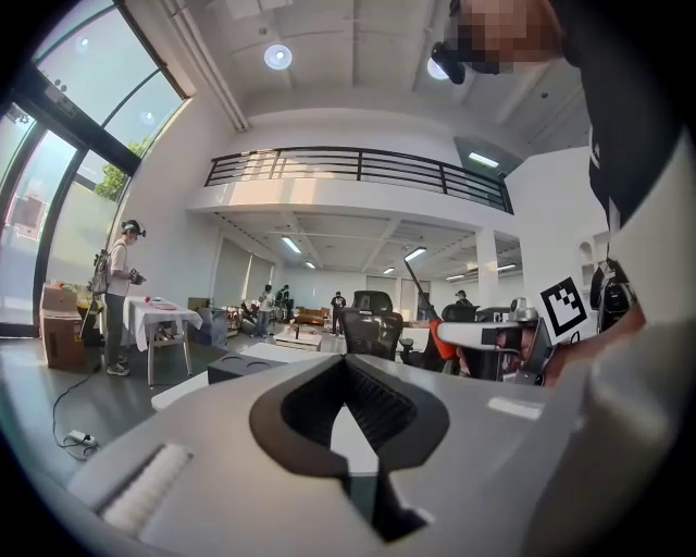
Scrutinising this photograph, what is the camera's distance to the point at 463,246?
3.478 metres

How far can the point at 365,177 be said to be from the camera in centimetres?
258.4

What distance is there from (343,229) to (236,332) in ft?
13.957

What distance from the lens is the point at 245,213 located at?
10.134 ft

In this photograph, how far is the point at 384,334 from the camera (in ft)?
3.974

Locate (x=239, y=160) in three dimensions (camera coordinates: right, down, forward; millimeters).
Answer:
(-2178, -2391, 2629)

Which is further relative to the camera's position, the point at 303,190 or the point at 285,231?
the point at 285,231

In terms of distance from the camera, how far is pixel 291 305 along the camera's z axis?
18.057 ft

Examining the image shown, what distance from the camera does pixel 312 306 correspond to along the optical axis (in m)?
5.551

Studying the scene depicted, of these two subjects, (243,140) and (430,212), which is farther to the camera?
(243,140)

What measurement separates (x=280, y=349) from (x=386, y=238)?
3.399 meters

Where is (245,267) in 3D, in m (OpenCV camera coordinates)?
(-3.246, -0.285, 4.849)

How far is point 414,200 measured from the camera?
2.275 meters

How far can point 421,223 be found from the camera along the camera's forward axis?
310.1 centimetres

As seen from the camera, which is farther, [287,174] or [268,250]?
[268,250]

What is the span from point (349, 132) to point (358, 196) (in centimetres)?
194.0

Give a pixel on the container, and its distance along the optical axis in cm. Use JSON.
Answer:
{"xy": [245, 366], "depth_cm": 46.4}

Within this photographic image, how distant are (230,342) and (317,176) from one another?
4.337 meters
